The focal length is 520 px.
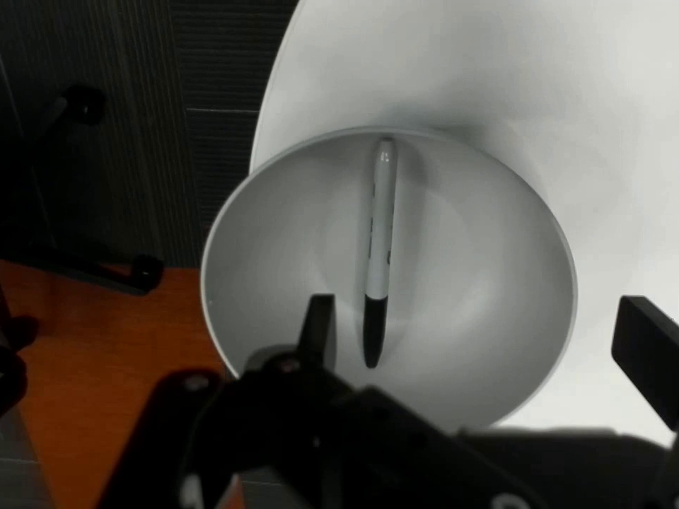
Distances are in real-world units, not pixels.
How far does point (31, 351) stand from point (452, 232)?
56.32 inches

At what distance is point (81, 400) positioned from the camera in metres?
1.460

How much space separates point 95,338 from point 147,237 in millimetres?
354

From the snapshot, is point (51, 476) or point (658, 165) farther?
point (51, 476)

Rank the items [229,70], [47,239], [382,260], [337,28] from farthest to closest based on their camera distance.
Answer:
[47,239] → [229,70] → [382,260] → [337,28]

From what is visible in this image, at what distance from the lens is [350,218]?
0.944ft

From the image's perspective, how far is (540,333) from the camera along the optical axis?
0.833ft

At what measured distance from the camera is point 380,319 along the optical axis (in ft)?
0.946

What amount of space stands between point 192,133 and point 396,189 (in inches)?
33.71

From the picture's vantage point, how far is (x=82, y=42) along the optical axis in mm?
997

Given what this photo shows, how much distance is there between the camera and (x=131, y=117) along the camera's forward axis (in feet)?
3.451

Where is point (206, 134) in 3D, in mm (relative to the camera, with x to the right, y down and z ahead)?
(-260, -236, 1041)

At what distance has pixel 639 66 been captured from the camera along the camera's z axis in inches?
9.16

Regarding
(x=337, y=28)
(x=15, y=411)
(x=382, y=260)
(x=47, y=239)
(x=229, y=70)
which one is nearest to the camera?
(x=337, y=28)

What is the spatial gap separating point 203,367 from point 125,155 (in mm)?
558

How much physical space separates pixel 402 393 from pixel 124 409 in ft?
4.444

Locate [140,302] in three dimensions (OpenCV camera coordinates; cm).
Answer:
(-47.0, 11.4, 126.9)

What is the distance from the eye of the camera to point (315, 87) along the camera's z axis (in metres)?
0.259

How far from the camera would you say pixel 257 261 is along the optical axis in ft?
0.908

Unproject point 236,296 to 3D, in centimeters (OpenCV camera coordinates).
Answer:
(-5.3, 2.2, 27.2)

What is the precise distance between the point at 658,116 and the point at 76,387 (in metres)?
1.531

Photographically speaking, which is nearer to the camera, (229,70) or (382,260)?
(382,260)
